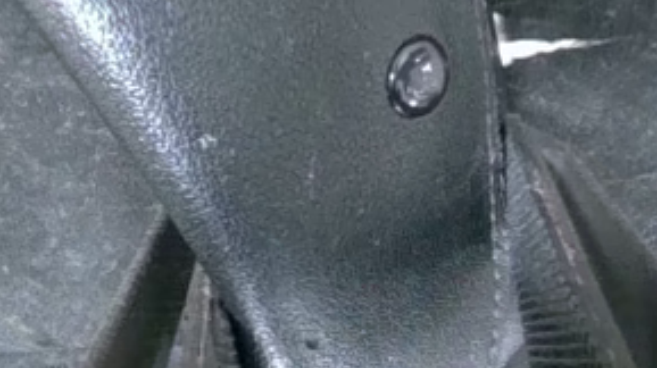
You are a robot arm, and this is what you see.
Question: How far away from the viewer does the spot at pixel (x=653, y=42) sit?
Answer: That's 12.2 cm.

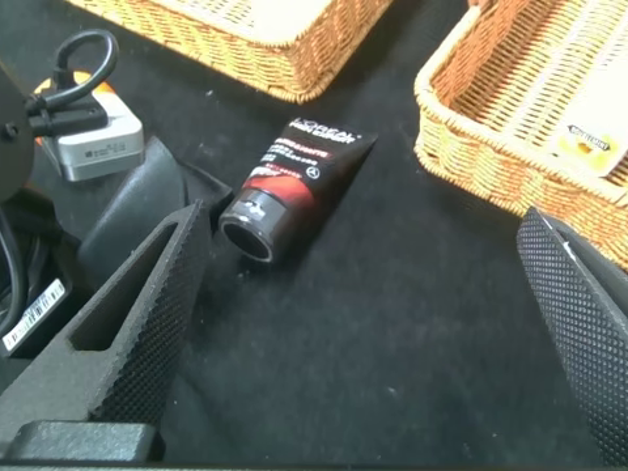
Question: How far away from the viewer does the spot at pixel (x=394, y=47) sit?
Answer: That's 36.2 cm.

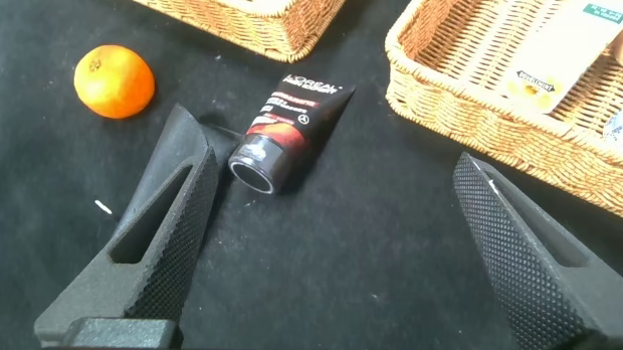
Question: How far away from the viewer does the black tube at (x=283, y=130) sit?
Answer: That's 27.1 cm.

